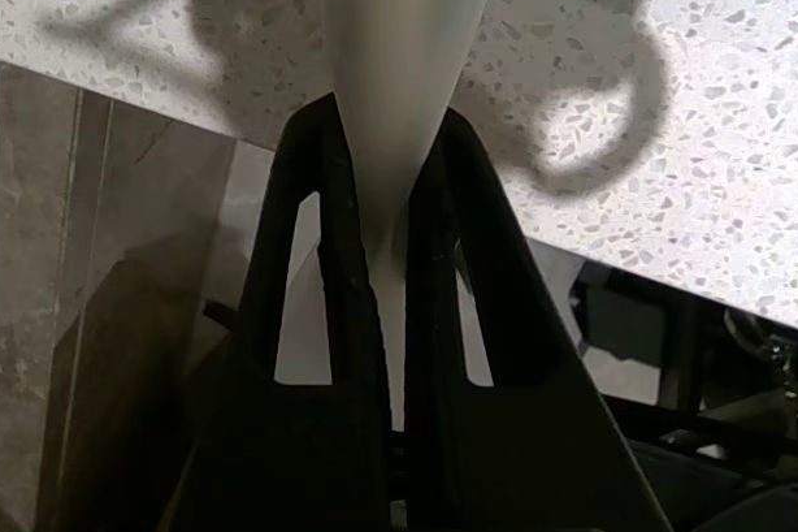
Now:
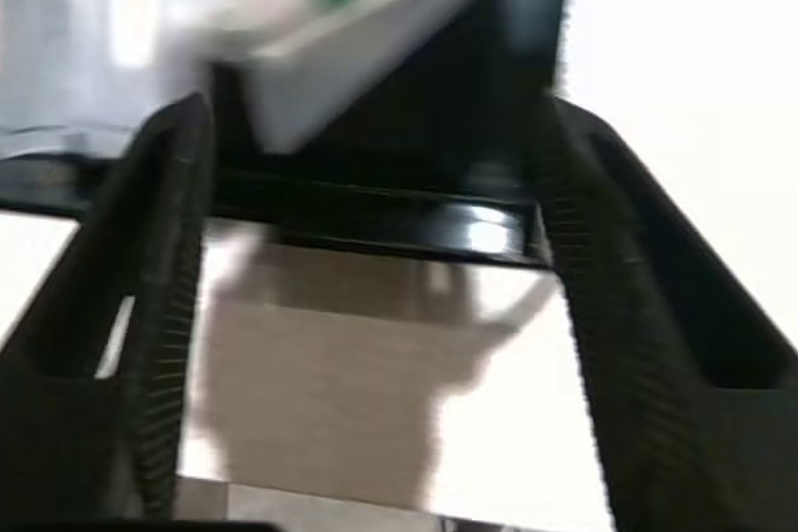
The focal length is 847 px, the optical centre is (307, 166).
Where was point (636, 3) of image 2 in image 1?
out of view
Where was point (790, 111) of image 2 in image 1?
out of view
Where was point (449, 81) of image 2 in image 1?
out of view
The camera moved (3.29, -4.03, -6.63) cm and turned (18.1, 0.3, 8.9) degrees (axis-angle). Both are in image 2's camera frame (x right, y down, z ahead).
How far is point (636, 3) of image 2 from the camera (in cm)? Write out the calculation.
Match in image 1: out of view, so can't triangulate
Depth by eye ~ 25.3 cm
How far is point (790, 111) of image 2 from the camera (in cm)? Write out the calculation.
Match in image 1: out of view, so can't triangulate
Depth by eye ~ 25.3 cm
